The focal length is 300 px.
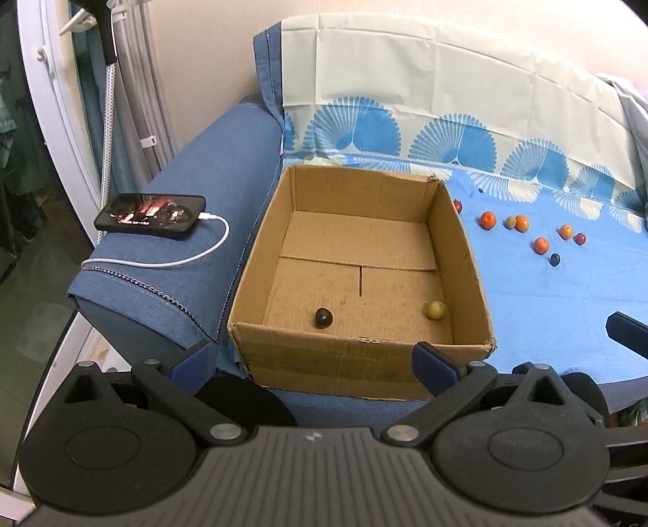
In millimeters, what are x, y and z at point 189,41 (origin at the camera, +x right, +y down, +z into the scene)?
(-422, -766, 720)

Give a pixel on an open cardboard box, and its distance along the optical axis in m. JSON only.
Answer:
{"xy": [466, 260], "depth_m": 0.368}

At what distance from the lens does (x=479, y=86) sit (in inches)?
24.11

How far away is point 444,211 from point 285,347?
0.348m

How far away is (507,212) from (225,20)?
99.4cm

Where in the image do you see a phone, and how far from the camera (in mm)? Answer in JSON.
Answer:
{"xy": [152, 213], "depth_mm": 350}

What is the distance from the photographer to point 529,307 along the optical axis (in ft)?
1.454

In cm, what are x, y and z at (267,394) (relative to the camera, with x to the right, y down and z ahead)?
(-6.4, 16.1, 36.9)

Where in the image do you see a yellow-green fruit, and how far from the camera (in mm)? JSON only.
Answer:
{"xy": [435, 310], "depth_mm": 398}

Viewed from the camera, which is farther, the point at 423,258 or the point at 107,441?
the point at 423,258

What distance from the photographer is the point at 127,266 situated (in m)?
0.297

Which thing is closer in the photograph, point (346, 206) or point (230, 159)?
point (230, 159)

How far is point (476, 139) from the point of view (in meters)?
0.699

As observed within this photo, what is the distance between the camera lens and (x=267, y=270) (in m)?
0.429

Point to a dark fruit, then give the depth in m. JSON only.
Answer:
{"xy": [323, 317], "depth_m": 0.391}

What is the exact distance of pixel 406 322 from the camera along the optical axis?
40.7 cm

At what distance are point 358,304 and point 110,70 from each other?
0.786 m

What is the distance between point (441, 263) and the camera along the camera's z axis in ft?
1.529

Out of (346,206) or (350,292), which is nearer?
(350,292)

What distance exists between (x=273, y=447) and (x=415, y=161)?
0.831 meters

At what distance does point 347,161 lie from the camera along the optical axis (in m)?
0.763
